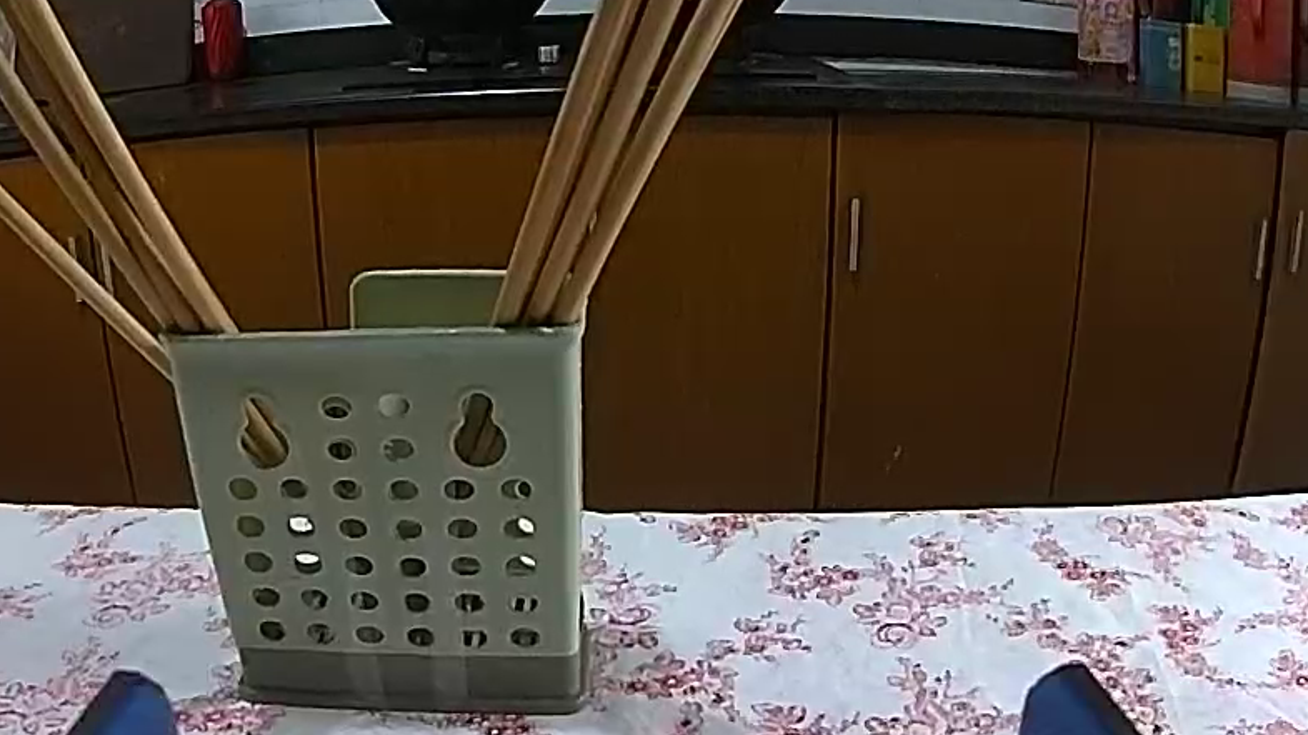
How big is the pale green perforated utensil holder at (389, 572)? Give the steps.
True size: about 15.8 cm
Edge pixels: (372, 272), (377, 707)
Apparent size = sqrt((377 - 372)^2 + (707 - 272)^2) = 435 px
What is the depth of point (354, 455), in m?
0.32
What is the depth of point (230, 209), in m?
1.47
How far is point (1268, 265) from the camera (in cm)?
149.1
